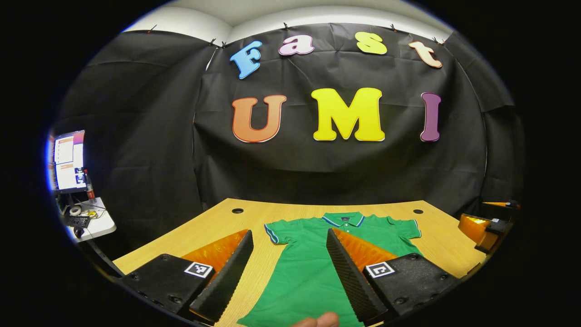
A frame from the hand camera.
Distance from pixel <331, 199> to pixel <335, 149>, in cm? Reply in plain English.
The distance of pixel <335, 149> from pixel <331, 199> is about 28.2 centimetres.

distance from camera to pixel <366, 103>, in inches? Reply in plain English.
The distance from the camera to pixel <366, 103> is 22.1 inches.

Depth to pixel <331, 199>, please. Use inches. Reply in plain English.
In camera coordinates, pixel <331, 199> has a depth of 27.1 inches.

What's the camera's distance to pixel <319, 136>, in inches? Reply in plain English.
Pixel <319, 136> sits 25.3 inches from the camera.

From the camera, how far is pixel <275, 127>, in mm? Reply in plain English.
The z-distance from the camera to pixel <275, 127> is 680 millimetres.

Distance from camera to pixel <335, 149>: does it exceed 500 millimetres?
Yep

